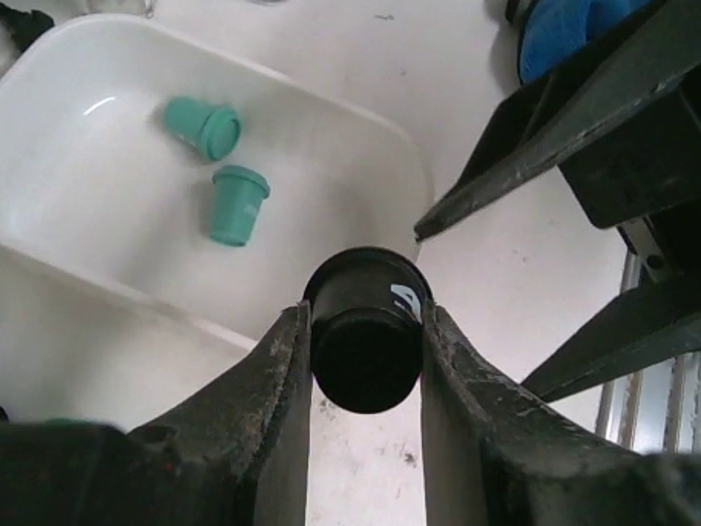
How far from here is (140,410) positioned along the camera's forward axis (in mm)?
324

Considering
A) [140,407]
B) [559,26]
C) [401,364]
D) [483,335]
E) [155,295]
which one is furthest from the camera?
[559,26]

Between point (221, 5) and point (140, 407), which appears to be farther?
point (221, 5)

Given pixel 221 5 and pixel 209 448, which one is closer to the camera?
pixel 209 448

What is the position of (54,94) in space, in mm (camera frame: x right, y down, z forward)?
(-181, -103, 359)

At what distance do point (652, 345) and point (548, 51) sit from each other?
1.156 feet

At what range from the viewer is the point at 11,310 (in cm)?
33.1

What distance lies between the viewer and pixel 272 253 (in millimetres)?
379

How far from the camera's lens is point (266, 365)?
10.8cm

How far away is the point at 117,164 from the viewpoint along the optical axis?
380 mm

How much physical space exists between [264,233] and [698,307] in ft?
0.876

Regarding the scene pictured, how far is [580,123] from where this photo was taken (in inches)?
6.26

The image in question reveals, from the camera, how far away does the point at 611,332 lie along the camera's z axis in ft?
0.569

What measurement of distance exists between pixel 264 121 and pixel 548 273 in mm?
218

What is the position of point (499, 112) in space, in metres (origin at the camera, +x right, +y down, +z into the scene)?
(0.051, -0.052, 0.207)

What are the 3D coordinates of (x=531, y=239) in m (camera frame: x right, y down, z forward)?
(0.126, -0.016, 0.423)

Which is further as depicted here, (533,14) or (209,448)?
(533,14)

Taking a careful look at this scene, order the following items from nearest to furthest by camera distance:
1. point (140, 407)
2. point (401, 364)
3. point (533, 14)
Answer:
point (401, 364) < point (140, 407) < point (533, 14)

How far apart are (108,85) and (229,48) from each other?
0.097 metres

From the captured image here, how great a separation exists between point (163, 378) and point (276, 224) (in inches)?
4.67

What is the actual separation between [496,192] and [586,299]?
0.930 ft

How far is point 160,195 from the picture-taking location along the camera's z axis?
37.8cm

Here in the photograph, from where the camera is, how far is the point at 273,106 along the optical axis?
0.379m
